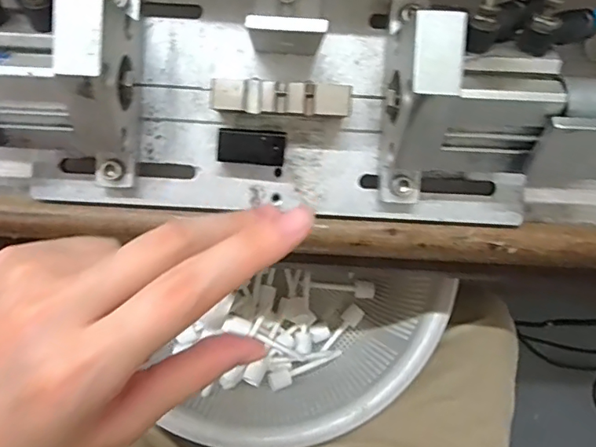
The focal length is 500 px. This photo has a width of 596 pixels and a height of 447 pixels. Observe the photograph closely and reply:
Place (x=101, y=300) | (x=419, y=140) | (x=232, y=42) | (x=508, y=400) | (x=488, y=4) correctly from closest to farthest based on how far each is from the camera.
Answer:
(x=101, y=300) → (x=488, y=4) → (x=419, y=140) → (x=232, y=42) → (x=508, y=400)

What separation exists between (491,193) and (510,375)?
0.29 metres

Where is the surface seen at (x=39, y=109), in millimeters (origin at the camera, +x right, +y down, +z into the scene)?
(-122, -54, 229)

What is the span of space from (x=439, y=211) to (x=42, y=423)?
21.9 centimetres

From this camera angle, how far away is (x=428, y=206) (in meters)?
0.29

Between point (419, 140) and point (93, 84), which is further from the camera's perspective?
point (419, 140)

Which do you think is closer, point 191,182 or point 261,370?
point 191,182

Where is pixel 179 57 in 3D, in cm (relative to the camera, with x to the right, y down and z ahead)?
(-6.7, -9.4, 27.2)

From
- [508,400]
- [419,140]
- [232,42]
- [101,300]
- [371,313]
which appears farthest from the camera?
[371,313]

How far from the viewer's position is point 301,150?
0.928 feet

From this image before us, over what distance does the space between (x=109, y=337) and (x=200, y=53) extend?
175 millimetres

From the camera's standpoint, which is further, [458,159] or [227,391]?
[227,391]

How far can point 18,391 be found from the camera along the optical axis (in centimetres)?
15.1

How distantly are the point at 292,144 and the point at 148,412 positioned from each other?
15.5 centimetres

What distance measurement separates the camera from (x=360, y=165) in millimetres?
287

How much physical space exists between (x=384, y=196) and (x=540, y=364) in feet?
2.93

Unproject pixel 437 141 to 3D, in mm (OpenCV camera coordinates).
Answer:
(66, -40, 239)

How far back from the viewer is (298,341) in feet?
1.78

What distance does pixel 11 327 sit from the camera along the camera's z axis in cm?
15.5

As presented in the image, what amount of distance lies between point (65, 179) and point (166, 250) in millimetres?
147

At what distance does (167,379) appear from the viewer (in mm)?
190

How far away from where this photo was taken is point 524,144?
0.24m

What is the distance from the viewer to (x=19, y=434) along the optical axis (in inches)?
6.25
